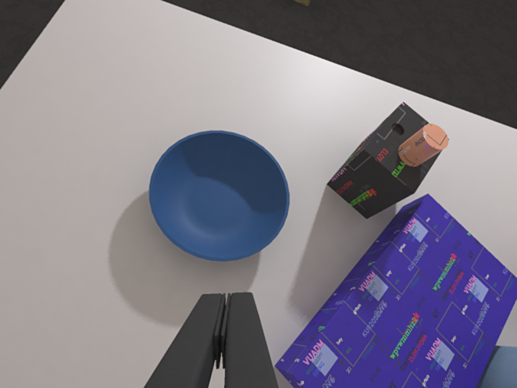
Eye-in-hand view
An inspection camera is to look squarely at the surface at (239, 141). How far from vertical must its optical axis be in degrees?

60°

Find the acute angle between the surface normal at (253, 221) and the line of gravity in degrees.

29°

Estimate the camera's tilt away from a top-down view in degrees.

26°

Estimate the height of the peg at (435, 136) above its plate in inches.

1.3 inches

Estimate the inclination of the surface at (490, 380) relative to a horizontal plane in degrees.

89°

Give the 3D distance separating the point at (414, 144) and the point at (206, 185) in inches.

7.6 inches

